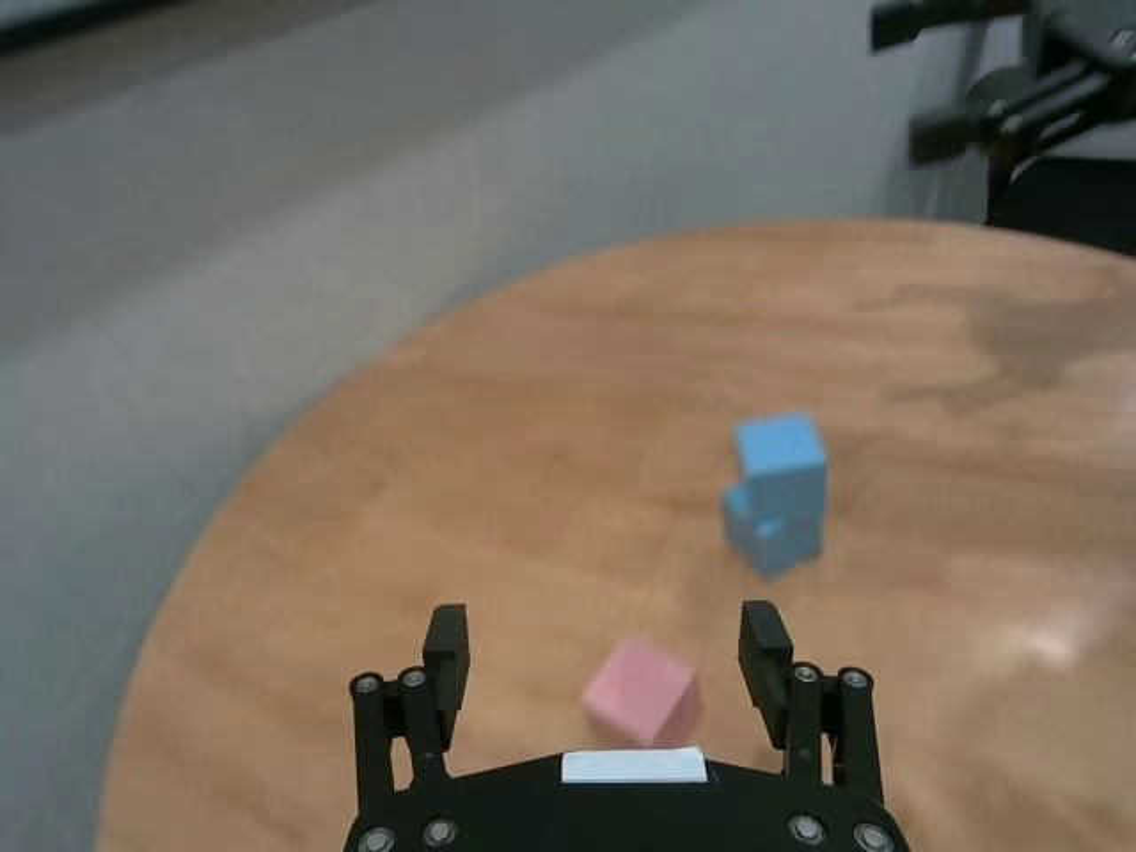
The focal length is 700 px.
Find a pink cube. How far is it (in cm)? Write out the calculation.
Location: (643, 689)
Edge pixels: (597, 671), (692, 727)
Size in the image = √((692 − 597)² + (727 − 671)²) = 110 px
Real size ≈ 3.9 cm
Depth = focal length × real size ÷ size in the image = 700 × 3.9 ÷ 110 = 24.8 cm
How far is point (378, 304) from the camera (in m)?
0.510
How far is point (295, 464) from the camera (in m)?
0.439
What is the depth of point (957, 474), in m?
0.316
